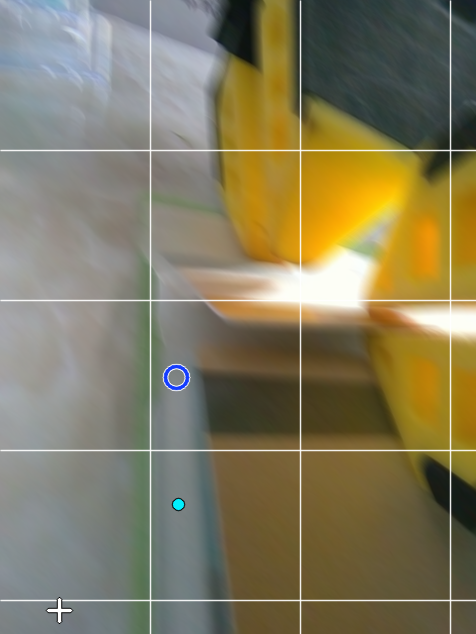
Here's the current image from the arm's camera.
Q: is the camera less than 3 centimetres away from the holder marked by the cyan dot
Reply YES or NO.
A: NO
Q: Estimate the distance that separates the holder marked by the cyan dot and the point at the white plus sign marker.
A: 1.9 centimetres
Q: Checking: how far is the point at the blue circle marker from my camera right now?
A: 7.6 centimetres
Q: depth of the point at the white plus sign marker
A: 4.7 centimetres
